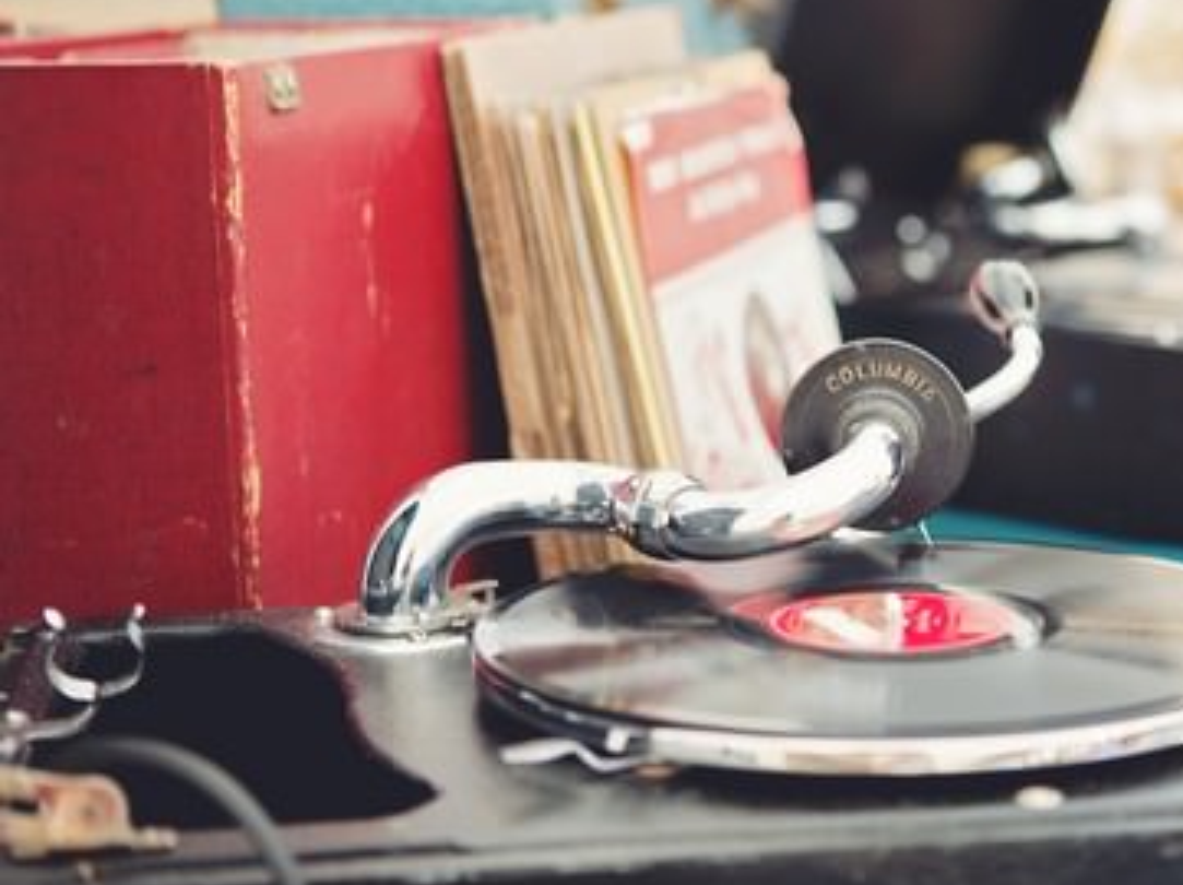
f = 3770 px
[INFO] nearest to cam (point (1155, 476)|the chrome tonearm located at (837, 473)): chrome tonearm located at (837, 473)
[INFO] viewer distance to the red record label located at (889, 621) (cm): 109.2
[INFO] proximity winner point (158, 299) vs point (637, 204): point (158, 299)
[INFO] depth at the turntable platter located at (889, 660) (cm): 103.1
[INFO] point (86, 227) z distance from camera (cm): 115.7
